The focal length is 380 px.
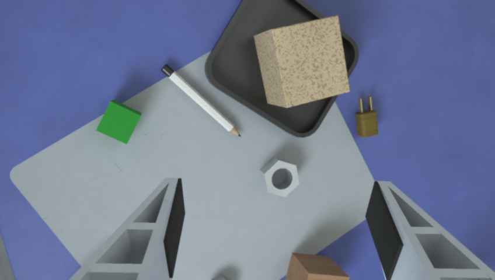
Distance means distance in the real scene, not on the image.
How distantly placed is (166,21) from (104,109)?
0.365ft

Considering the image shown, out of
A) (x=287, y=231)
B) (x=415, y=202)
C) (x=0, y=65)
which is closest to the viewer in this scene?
(x=0, y=65)

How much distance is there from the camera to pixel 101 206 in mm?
408

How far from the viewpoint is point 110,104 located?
0.364 m

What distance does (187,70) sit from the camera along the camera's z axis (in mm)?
407

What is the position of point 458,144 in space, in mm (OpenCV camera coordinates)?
(282, 7, 512)

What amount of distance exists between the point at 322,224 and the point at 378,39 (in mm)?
236

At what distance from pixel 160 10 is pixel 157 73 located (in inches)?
2.54

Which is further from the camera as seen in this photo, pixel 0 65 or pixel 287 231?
pixel 287 231

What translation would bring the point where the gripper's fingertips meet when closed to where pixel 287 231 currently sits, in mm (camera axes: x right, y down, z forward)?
(39, 93, 343)

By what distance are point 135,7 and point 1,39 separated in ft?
0.419

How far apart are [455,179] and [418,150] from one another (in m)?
0.077

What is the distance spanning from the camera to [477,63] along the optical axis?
1.636 feet

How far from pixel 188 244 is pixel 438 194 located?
0.339 metres

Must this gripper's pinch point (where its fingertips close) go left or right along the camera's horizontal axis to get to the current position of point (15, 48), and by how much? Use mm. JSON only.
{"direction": "left", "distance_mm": 231}

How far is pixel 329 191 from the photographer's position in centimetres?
47.4

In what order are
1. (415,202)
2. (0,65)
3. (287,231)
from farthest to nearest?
1. (415,202)
2. (287,231)
3. (0,65)

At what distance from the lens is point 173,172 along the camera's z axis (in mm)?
422

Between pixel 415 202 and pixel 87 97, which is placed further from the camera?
pixel 415 202

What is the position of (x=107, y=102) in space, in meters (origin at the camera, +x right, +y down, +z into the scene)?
(-0.144, -0.039, 0.393)

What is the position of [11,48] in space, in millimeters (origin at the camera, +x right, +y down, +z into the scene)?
(-225, -87, 364)

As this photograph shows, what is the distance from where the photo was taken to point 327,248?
19.18 inches

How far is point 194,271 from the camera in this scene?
447 millimetres

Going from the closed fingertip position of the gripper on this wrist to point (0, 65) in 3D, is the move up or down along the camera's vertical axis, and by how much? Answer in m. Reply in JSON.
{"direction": "up", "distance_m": 0.090}

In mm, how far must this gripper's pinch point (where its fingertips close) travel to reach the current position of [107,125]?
283

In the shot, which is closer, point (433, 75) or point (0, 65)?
point (0, 65)

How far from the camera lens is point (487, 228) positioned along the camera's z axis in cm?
54.9
